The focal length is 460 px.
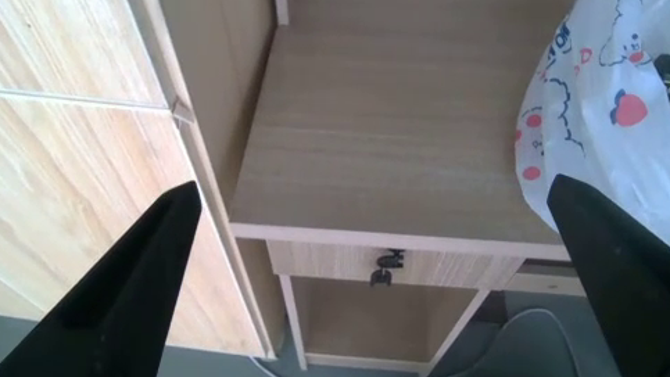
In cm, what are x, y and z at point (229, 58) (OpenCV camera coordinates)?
(-11.4, -13.9, 50.5)

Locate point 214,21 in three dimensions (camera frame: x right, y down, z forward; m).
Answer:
(-0.115, -0.158, 0.448)

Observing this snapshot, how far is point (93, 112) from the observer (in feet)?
1.352

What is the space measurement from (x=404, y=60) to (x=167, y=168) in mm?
338

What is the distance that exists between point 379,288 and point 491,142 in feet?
1.974

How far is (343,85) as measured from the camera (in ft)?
1.933

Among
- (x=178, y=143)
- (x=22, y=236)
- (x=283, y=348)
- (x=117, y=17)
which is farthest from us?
(x=283, y=348)

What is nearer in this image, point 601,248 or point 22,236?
point 601,248

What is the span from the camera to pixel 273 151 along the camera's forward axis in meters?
0.519

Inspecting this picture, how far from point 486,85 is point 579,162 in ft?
0.654

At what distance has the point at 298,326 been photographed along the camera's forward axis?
0.797m

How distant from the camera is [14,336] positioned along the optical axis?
1.123m

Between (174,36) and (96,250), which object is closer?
(174,36)

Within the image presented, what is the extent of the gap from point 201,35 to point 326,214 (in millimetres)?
205

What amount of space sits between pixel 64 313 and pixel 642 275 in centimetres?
11.2

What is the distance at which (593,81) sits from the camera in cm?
41.1

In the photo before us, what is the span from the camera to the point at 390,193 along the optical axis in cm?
48.8

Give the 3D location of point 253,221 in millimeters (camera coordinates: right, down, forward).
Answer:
(-82, 34, 464)

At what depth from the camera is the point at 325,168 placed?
0.508 meters

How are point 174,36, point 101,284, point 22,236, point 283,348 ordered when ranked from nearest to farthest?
point 101,284
point 174,36
point 22,236
point 283,348

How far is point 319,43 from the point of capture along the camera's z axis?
63.9 cm

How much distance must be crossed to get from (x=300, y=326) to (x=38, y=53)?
587mm

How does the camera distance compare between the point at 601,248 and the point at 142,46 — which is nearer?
the point at 601,248
